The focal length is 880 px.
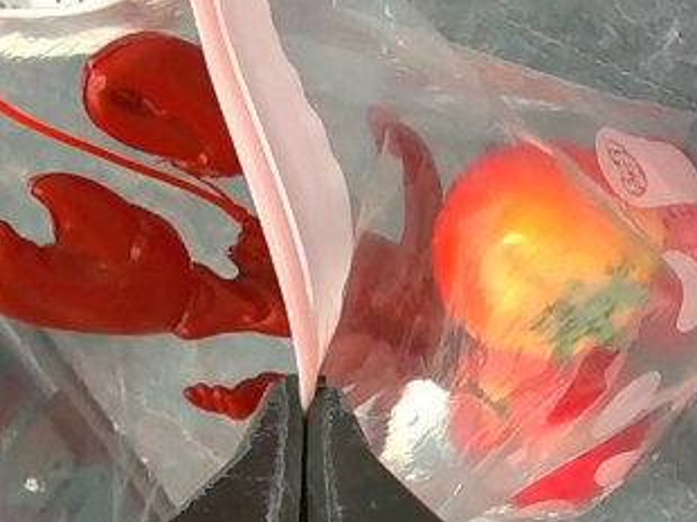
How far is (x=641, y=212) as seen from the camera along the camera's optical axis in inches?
10.15

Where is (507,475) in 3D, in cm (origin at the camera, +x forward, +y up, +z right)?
(24.9, -6.1, 4.5)

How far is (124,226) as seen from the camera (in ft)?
0.79

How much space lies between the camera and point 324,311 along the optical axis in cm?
13.6

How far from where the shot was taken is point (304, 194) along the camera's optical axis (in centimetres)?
14.0

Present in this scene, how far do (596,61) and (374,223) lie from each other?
0.997 feet

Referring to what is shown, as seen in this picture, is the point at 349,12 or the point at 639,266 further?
the point at 639,266

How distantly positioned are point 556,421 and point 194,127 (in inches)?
5.22

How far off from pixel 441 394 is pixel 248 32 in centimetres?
9.8

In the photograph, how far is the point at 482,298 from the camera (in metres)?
0.21

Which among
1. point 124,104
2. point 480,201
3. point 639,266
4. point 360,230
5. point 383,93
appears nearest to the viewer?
point 360,230

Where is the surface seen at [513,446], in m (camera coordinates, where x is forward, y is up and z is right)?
(0.243, -0.051, 0.045)

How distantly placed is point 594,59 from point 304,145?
323mm

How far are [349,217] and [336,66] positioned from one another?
34mm

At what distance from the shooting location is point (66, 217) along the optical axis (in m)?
0.23

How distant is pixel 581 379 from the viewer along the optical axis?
0.830 feet

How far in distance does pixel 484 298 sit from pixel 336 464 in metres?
0.11

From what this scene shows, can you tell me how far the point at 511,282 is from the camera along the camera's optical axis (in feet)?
0.69

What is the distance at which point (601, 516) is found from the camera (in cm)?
40.9

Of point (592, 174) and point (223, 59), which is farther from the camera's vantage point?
point (592, 174)

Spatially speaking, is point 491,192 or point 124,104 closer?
point 491,192

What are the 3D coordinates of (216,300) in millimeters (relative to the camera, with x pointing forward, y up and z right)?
(255, -12, -38)

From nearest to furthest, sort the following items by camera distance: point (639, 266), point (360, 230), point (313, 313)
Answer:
point (313, 313) < point (360, 230) < point (639, 266)
